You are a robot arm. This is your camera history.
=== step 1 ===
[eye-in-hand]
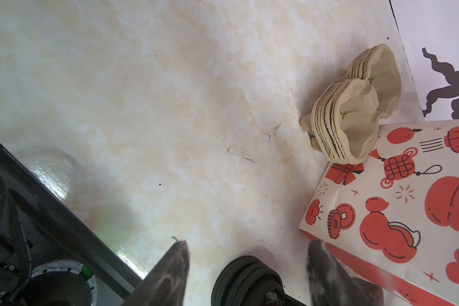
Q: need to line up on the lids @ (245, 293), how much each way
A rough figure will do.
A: Shift it 0 cm right and 18 cm down.
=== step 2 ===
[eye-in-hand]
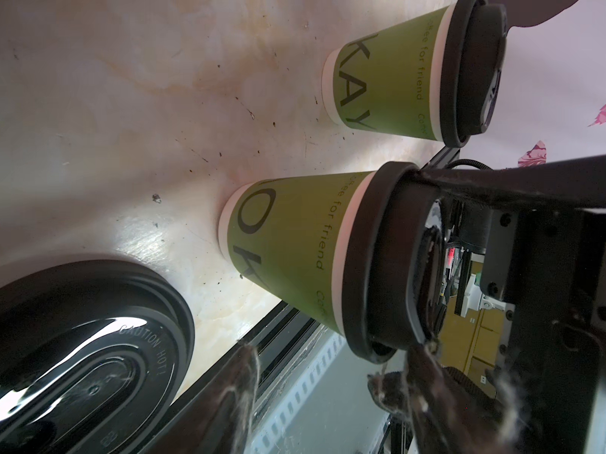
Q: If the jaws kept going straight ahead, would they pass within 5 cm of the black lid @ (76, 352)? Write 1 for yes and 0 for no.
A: 0
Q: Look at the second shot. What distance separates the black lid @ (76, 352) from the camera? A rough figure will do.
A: Estimated at 10 cm.
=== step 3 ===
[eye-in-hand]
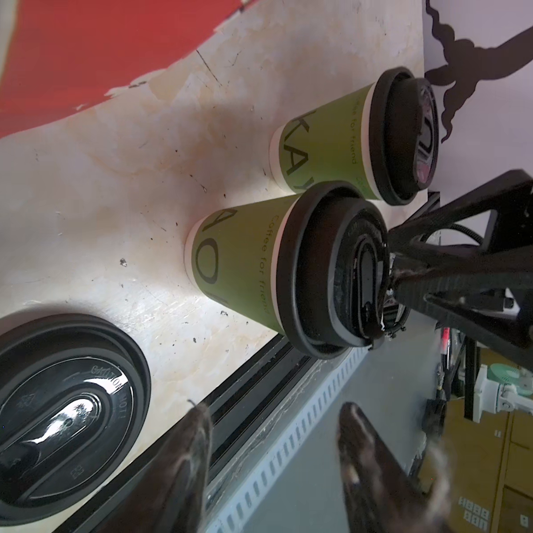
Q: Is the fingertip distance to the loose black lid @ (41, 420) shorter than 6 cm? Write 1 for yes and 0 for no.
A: 0
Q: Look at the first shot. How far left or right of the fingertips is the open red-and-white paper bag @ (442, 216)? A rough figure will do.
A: About 20 cm right.
